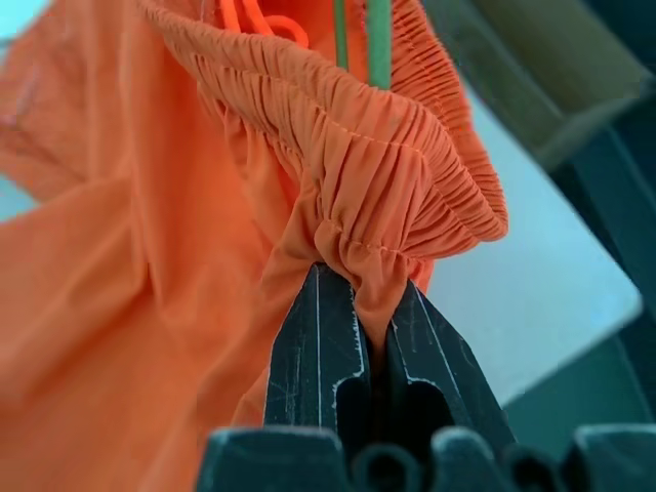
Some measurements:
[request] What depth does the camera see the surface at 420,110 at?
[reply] Maybe 2.6 in.
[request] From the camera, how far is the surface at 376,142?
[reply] 2.6 in.
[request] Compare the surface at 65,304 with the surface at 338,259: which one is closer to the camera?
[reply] The surface at 338,259.
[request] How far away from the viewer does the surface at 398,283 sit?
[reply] It's about 2.7 in away.
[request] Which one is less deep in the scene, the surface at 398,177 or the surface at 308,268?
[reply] The surface at 398,177 is closer to the camera.
